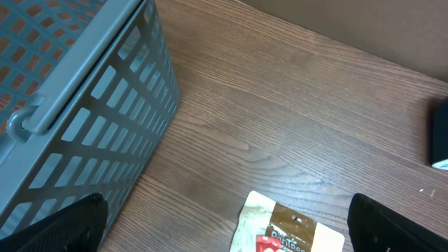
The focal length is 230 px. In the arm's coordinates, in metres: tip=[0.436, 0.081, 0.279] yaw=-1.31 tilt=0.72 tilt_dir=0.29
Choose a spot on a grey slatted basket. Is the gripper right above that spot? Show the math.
Grey slatted basket: pixel (86, 129)
Spot straight below the gripper: (227, 193)
Gap right in the picture: about -0.108 m
Gap up in the picture: about 0.050 m
Picture right, in the arm's axes = (cos(yaw), sin(yaw)) = (cos(-1.31), sin(-1.31)) = (0.258, -0.966)
Picture up, in the arm's axes = (-sin(yaw), cos(yaw)) = (0.966, 0.258)
Move = gap right * picture right + gap up * picture up = -0.108 * (0.258, -0.966) + 0.050 * (0.966, 0.258) = (0.020, 0.117) m
New position = tip + move = (0.436, 0.081) + (0.020, 0.117) = (0.456, 0.198) m
Length of the move = sqrt(0.020^2 + 0.117^2) = 0.119 m
Lined up (within 0.02 m)? 0.119 >= 0.02, so no
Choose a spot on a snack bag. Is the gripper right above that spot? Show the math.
Snack bag: pixel (269, 220)
Spot straight below the gripper: (227, 193)
Gap right in the picture: about 0.065 m
Gap up in the picture: about -0.040 m
Picture right, in the arm's axes = (cos(yaw), sin(yaw)) = (cos(-1.31), sin(-1.31)) = (0.258, -0.966)
Picture up, in the arm's axes = (-sin(yaw), cos(yaw)) = (0.966, 0.258)
Move = gap right * picture right + gap up * picture up = 0.065 * (0.258, -0.966) + (-0.040) * (0.966, 0.258) = (-0.022, -0.073) m
New position = tip + move = (0.436, 0.081) + (-0.022, -0.073) = (0.414, 0.008) m
Length of the move = sqrt((-0.022)^2 + (-0.073)^2) = 0.076 m
Lined up (within 0.02 m)? 0.076 >= 0.02, so no
